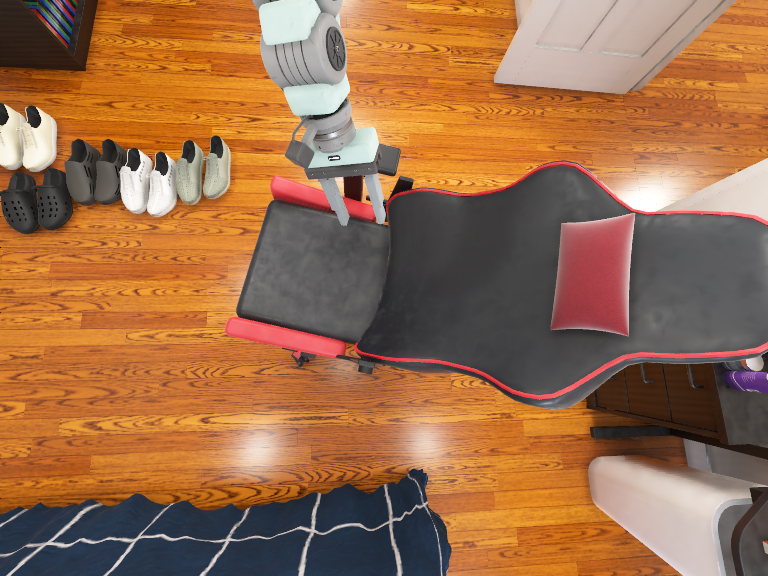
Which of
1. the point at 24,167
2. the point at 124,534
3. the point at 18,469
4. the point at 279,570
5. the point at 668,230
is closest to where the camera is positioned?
the point at 668,230

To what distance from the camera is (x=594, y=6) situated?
1451 millimetres

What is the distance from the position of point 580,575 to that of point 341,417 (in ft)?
3.96

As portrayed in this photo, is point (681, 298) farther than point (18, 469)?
No

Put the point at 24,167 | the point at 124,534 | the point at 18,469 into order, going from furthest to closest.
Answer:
the point at 24,167, the point at 18,469, the point at 124,534

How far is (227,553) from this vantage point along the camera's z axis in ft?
3.33

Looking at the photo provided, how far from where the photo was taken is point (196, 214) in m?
1.56

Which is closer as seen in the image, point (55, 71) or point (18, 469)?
point (18, 469)

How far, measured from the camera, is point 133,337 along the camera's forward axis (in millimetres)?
1430

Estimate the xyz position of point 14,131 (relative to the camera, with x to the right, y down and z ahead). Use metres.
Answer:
(-1.688, -0.715, 1.513)

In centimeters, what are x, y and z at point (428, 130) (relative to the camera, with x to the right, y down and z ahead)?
(23.6, -83.7, 176.0)

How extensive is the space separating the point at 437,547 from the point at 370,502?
0.31 meters

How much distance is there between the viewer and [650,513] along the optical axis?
114.2 centimetres

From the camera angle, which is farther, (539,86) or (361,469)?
(539,86)

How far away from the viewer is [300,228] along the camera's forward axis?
3.400 feet

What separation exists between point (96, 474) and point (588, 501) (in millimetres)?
2062

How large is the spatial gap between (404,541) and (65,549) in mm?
1048

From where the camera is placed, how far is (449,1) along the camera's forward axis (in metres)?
1.94

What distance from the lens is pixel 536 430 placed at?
1.50 meters

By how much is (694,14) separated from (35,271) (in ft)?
10.20

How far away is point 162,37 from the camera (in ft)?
5.67

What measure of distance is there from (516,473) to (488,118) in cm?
177.7

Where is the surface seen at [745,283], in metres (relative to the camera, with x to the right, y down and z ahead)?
(0.540, -0.007, 0.495)
